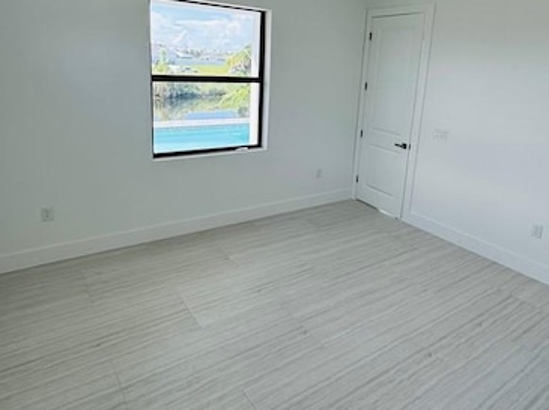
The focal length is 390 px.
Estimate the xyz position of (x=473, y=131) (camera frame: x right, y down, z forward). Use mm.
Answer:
(1778, -674, 3327)

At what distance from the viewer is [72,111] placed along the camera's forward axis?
2848mm

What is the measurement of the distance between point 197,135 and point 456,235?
8.48 ft

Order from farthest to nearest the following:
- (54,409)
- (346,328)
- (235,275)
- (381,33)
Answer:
(381,33) > (235,275) > (346,328) > (54,409)

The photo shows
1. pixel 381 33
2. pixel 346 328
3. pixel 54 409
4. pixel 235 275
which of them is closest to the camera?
pixel 54 409

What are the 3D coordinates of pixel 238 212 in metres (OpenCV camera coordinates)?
(-0.35, 0.04, 3.95)

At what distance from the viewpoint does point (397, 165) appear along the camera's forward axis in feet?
13.4

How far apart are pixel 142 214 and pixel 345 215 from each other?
209 centimetres

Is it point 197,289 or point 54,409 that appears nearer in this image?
point 54,409

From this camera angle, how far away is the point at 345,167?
4.59 m

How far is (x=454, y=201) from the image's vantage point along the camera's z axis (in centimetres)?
362

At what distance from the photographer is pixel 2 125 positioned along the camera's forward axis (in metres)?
2.66

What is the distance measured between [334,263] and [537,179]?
1.74 m

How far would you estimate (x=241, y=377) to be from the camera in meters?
2.17

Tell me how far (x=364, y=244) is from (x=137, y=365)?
7.01 ft

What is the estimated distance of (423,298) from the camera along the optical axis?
2.85 m

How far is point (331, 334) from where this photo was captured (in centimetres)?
249

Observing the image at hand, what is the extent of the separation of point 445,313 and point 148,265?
220 cm

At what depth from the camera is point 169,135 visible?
3.38 meters

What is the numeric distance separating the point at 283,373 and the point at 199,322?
65cm

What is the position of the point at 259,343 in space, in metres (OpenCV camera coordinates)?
(-0.08, 0.77, 2.40)

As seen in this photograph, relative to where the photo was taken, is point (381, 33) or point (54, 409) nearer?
point (54, 409)

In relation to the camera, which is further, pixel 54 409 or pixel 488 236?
pixel 488 236
